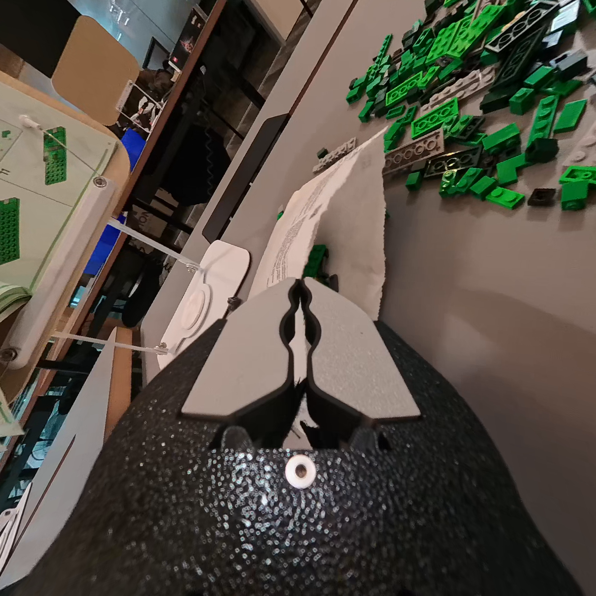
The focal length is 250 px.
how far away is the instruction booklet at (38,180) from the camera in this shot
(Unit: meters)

0.260 m from the camera.

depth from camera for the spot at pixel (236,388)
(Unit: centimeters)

I'd estimate 7.0 cm.

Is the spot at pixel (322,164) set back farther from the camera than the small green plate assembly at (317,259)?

Yes.

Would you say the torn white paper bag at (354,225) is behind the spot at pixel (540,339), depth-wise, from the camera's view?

Yes.

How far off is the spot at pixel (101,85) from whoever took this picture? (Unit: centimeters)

Depth: 114.3 cm.

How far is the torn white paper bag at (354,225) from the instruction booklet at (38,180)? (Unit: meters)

About 0.330 m, straight-line.

